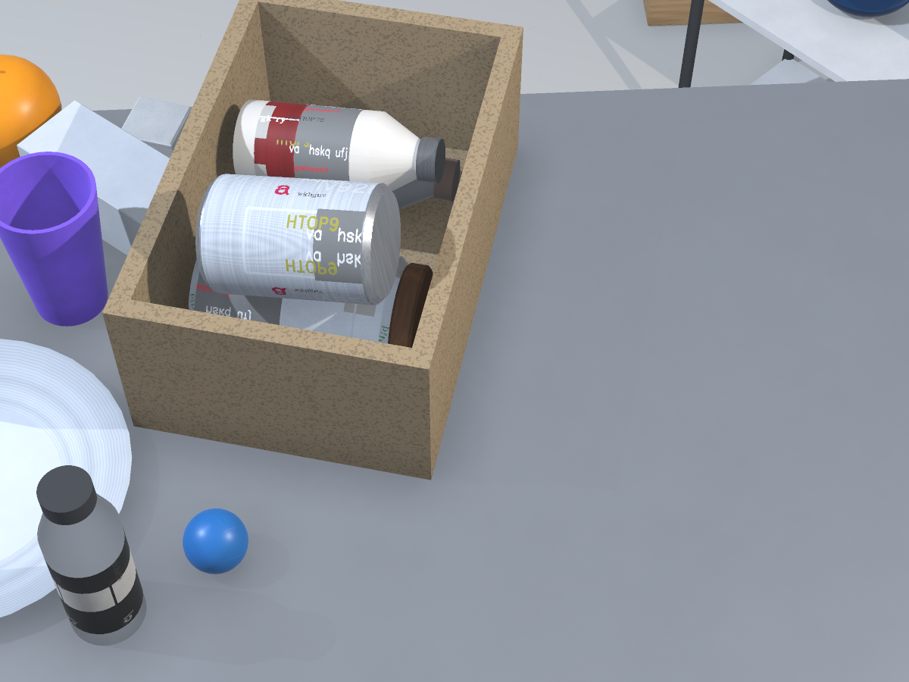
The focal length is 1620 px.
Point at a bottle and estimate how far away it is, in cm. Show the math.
Pixel: (332, 145)
Edges: (234, 134), (444, 157)
Apparent span = sqrt((444 - 234)**2 + (157 - 134)**2) = 211 px
Real span ~ 14.2 cm
Distance = focal length * real span / apparent span = 1620 * 14.2 / 211 = 109.0 cm
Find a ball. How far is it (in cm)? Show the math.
Pixel: (215, 541)
Edges: (182, 541), (248, 541)
Apparent span = 248 - 182 = 66 px
Real span ~ 3.9 cm
Distance = focal length * real span / apparent span = 1620 * 3.9 / 66 = 95.7 cm
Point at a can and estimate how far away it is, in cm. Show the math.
Pixel: (298, 238)
Edges: (195, 232), (400, 245)
Apparent span = sqrt((400 - 195)**2 + (245 - 232)**2) = 205 px
Real span ~ 12.6 cm
Distance = focal length * real span / apparent span = 1620 * 12.6 / 205 = 99.6 cm
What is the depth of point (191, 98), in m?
2.543
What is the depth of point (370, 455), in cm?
103.0
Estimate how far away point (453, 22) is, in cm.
112.4
